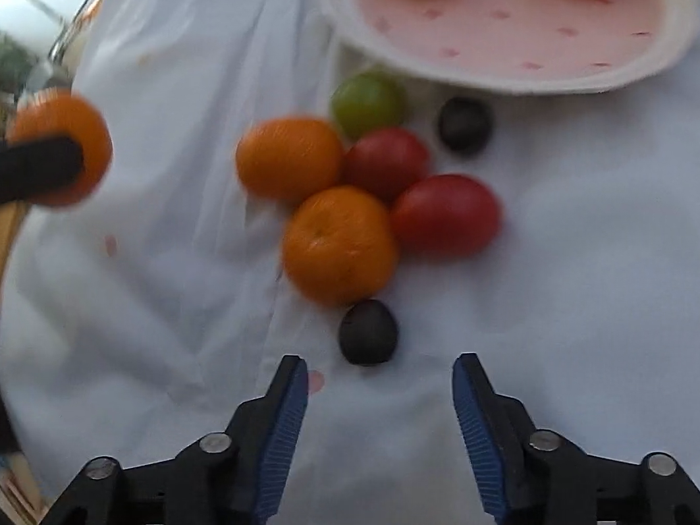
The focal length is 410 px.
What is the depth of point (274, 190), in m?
0.151
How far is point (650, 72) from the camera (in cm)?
12.2
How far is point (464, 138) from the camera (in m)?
0.150
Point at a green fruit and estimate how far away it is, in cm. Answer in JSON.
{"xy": [367, 102], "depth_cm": 15.7}
